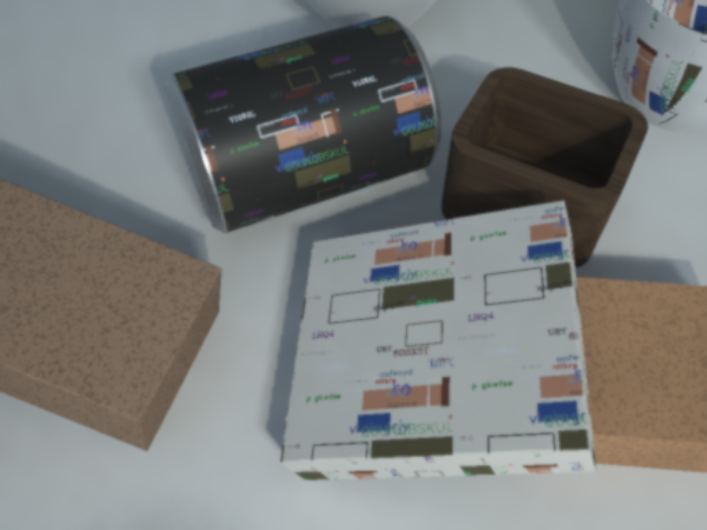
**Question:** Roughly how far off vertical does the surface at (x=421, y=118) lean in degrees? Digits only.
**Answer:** 27

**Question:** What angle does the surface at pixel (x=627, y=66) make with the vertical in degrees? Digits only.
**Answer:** 12

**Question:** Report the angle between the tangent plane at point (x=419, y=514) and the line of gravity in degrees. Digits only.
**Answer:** 90

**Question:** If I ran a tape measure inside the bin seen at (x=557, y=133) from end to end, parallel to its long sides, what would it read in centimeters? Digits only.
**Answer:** 6.3

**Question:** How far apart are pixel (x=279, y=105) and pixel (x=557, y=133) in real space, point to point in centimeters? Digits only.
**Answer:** 13.8

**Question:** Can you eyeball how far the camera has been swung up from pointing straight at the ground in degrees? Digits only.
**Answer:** 34

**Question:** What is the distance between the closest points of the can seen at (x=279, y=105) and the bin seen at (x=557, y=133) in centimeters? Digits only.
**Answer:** 0.6

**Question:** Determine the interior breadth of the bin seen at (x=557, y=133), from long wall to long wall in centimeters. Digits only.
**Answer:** 4.9

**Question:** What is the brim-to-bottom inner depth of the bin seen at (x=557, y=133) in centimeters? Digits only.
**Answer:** 4.4

